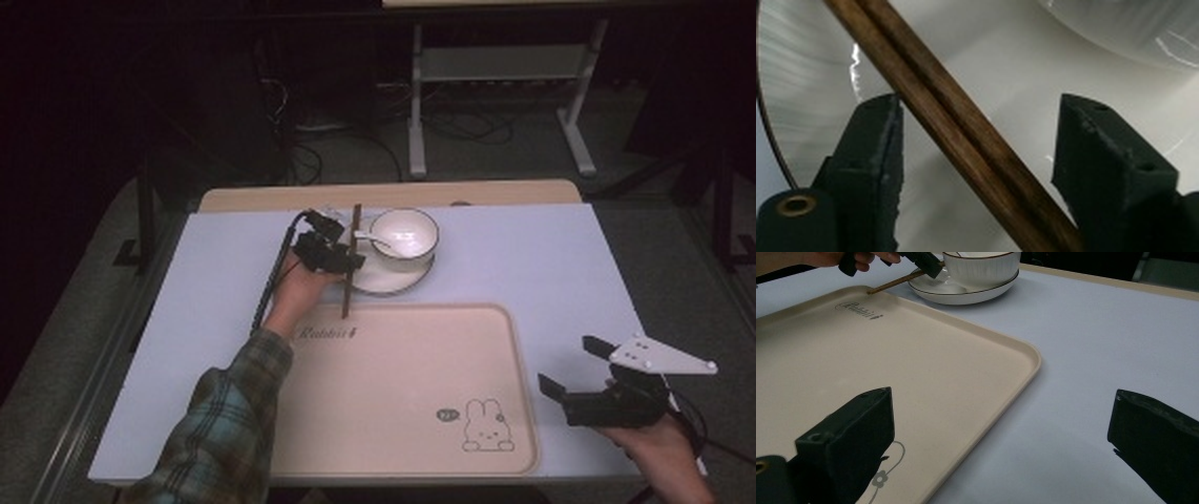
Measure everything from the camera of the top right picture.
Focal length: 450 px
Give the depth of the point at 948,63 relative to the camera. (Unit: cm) 14.1 centimetres
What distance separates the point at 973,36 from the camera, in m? 0.146 metres
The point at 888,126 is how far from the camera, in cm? 8.4 centimetres
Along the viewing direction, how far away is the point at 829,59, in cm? 13.0 centimetres
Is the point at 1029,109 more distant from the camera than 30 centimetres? nope
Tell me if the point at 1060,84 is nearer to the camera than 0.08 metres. nope
